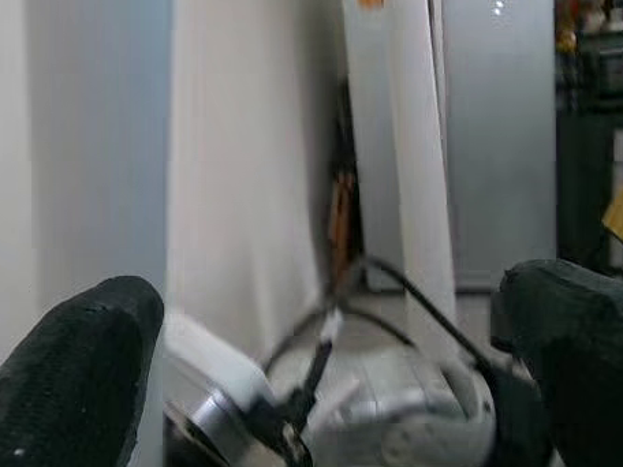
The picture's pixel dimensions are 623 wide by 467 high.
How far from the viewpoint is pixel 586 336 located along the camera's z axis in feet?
0.249

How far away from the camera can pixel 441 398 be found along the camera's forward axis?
311 mm

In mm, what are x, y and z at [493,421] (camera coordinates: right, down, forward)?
(101, 105, 313)

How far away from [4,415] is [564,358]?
0.072 m

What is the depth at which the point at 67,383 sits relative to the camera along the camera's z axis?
0.068 m

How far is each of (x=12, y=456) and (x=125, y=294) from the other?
31mm

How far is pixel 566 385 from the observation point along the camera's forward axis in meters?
0.079

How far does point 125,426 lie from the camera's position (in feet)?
0.259

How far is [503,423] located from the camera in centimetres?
31.3

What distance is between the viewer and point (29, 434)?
0.200 feet

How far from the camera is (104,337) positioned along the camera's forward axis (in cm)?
7.5

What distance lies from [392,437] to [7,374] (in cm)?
26.9

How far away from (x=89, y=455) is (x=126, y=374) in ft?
0.043

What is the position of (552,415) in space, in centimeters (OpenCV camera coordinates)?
(3.6, 2.7, 8.3)

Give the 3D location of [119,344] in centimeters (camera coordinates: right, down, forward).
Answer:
(-2.7, 1.6, 7.8)

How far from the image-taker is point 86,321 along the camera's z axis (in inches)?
2.93
